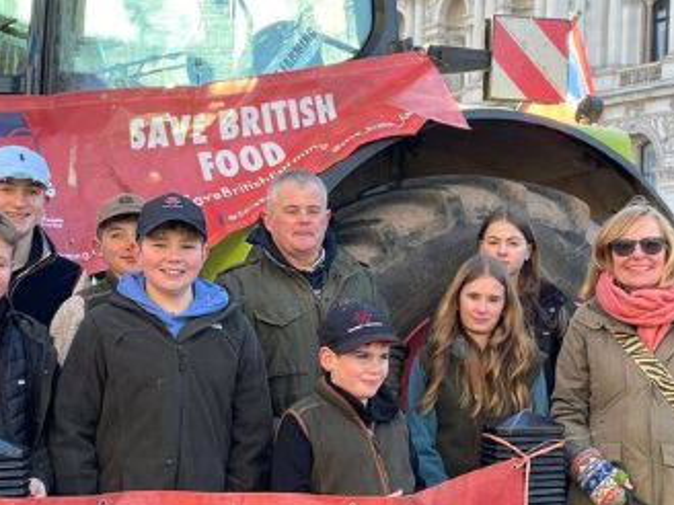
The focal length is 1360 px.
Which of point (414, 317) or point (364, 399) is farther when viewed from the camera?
point (414, 317)

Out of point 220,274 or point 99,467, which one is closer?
point 99,467

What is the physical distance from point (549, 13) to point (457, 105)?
45.6 metres

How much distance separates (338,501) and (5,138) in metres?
1.85

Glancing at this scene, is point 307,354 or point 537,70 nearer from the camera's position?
point 307,354

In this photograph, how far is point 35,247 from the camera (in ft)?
14.6

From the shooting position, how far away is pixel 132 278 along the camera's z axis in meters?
3.76

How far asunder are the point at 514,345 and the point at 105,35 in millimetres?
1861

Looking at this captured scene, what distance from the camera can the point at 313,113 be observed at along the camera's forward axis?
4.94 m

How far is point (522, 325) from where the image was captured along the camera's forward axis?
4204mm

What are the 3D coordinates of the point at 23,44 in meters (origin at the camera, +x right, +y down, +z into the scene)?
(-1.11, -0.73, 4.82)

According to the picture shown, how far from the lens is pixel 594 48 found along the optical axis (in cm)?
5036

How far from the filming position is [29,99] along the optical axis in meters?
4.67

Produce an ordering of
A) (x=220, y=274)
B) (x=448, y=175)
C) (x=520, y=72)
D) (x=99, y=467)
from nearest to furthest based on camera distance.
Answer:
(x=99, y=467)
(x=220, y=274)
(x=448, y=175)
(x=520, y=72)

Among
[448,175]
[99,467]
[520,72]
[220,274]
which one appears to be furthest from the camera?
[520,72]

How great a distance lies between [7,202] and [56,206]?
1.36 feet

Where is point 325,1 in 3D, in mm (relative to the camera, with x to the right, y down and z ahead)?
(-46, -984, 5414)

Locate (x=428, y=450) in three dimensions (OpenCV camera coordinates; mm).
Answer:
(272, 591, 4045)

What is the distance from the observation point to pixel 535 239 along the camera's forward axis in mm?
4818

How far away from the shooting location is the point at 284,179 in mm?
4083

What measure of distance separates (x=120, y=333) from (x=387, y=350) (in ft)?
2.38

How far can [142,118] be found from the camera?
186 inches

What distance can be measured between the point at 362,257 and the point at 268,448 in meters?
1.09
